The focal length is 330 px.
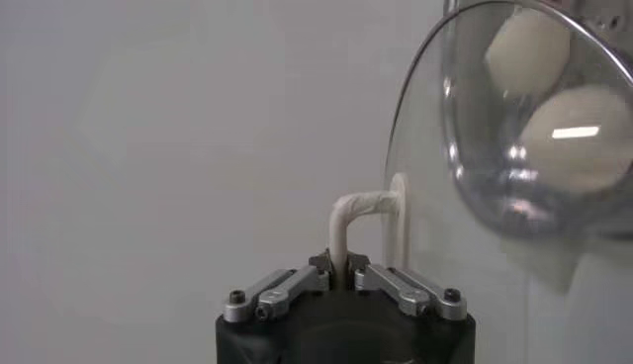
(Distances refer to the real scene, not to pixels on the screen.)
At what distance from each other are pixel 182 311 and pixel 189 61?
1.339 feet

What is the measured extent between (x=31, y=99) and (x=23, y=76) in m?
0.039

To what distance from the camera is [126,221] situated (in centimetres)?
53.4

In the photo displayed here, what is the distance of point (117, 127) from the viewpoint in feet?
1.749

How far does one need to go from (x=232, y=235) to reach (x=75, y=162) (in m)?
0.289

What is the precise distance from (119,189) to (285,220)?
0.280 metres

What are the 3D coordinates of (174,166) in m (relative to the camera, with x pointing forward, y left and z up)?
(0.531, 0.235, 0.027)

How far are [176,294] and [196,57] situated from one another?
38.8cm

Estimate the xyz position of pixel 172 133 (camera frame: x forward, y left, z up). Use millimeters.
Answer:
(532, 239, 82)

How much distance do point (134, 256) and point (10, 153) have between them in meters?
0.266

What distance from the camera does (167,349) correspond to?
532mm

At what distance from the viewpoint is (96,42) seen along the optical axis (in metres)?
0.531

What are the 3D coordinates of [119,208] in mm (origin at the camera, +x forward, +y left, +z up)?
(535, 330, -41)

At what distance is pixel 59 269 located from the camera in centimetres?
53.6

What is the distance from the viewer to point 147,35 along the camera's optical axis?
531mm

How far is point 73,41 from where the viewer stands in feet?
1.747

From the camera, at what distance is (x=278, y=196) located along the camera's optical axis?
530 mm

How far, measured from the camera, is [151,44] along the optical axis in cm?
53.2
